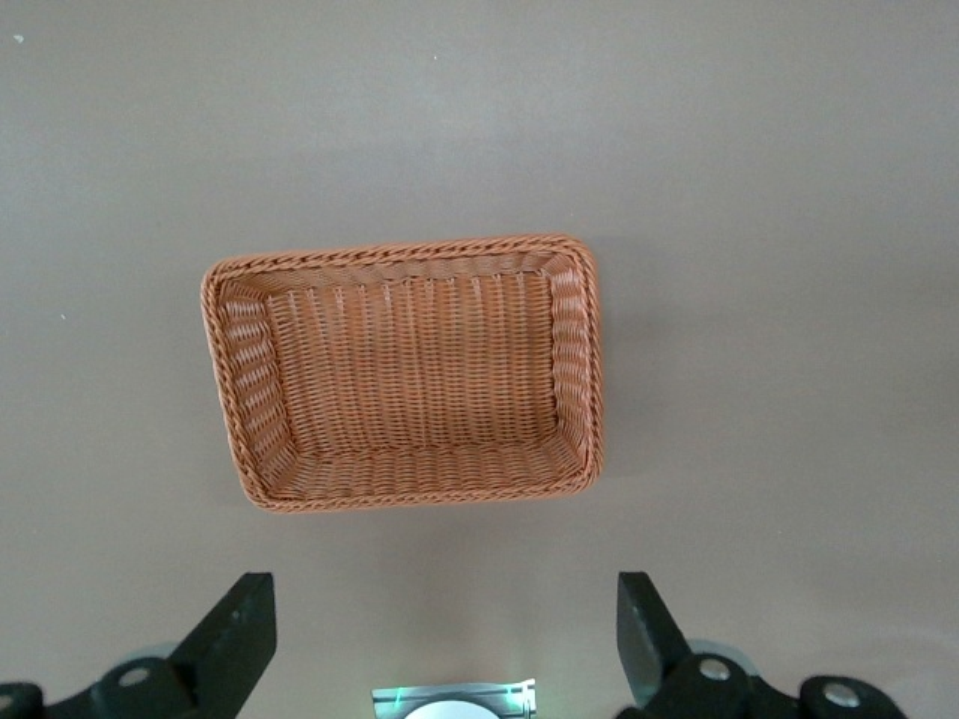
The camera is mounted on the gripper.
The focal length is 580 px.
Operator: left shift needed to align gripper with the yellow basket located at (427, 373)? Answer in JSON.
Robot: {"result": true}
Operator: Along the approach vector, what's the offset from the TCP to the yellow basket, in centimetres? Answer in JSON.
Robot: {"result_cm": 41.8}
